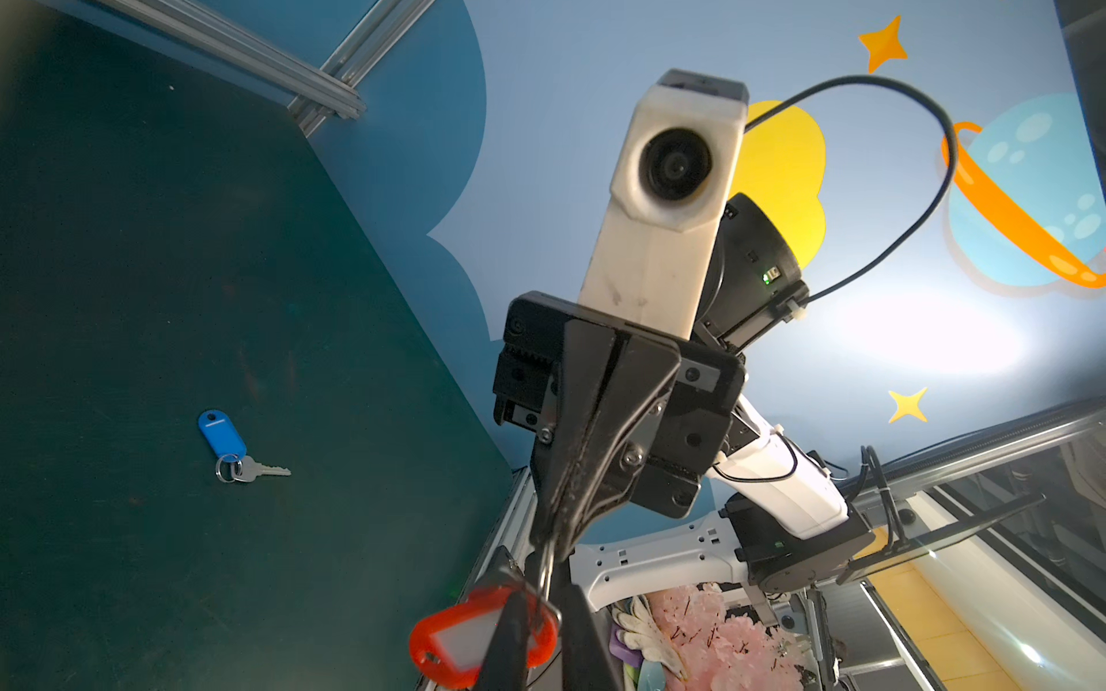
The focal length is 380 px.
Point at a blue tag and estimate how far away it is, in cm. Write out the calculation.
Location: (216, 425)
Endpoints: (206, 411), (236, 458)
Size in pixels = sqrt((236 - 206)**2 + (458 - 411)**2) = 56 px
Actual size ~ 4.7 cm
Distance = focal length * actual size / size in pixels = 380 * 4.7 / 56 = 31.9 cm
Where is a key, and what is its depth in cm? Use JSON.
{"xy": [247, 469], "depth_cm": 34.3}
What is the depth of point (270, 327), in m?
0.426
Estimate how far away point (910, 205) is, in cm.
55.0
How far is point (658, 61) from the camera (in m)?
0.552
